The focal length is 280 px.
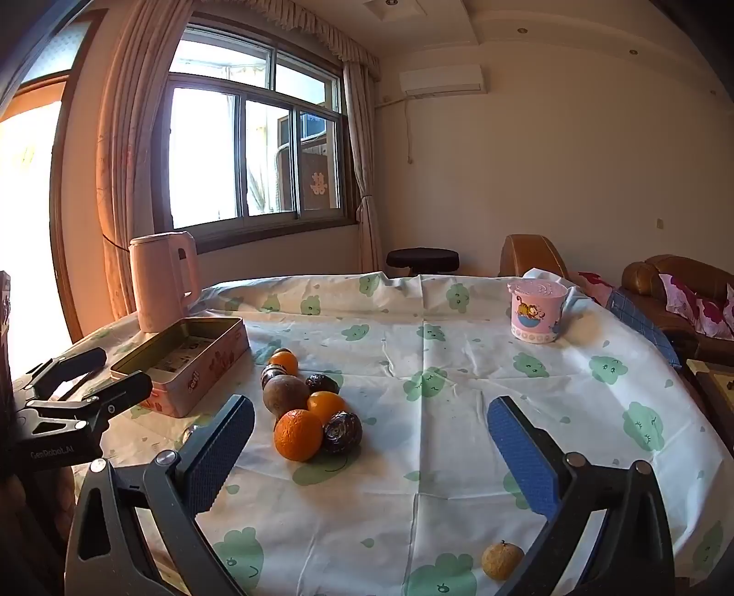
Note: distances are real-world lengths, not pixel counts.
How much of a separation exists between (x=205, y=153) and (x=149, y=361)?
1442 mm

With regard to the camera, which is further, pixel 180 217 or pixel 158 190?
pixel 180 217

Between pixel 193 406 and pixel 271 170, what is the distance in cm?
188.1

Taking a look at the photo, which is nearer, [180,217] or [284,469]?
[284,469]

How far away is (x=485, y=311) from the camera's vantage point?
489mm

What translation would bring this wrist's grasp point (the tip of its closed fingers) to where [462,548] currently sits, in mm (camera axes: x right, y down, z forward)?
(60, 117, 2)

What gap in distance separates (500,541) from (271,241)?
5.971 ft

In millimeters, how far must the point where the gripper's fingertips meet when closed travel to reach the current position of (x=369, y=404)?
172

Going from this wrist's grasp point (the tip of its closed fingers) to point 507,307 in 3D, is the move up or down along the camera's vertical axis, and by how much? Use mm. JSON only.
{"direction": "up", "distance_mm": 52}

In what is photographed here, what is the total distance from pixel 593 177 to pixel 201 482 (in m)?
2.801

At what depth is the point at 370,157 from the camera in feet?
7.404

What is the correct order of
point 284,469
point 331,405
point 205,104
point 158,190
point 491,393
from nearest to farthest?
1. point 284,469
2. point 331,405
3. point 491,393
4. point 158,190
5. point 205,104

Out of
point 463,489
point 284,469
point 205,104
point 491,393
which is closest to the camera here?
point 463,489

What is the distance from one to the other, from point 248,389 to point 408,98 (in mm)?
2907

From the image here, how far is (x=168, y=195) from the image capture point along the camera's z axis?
3.384 feet

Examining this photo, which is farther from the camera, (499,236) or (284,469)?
(499,236)

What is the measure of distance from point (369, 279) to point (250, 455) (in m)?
0.420

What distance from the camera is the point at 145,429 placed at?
0.229 meters

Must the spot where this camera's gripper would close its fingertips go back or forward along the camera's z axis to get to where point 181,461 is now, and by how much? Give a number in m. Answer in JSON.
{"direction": "back", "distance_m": 0.068}

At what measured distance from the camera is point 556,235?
199.2cm

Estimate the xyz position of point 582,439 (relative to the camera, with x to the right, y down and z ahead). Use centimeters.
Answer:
(20.5, 11.9, 19.4)

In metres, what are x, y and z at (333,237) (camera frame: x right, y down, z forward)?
(-0.299, -0.642, 2.242)

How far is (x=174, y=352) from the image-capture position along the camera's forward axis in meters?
0.407

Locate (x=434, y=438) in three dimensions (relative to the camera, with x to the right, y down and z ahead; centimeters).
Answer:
(5.9, 11.3, 23.7)

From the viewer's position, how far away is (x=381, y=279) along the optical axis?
0.561 m

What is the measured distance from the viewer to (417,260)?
2.122 meters

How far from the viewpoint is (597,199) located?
5.503 feet
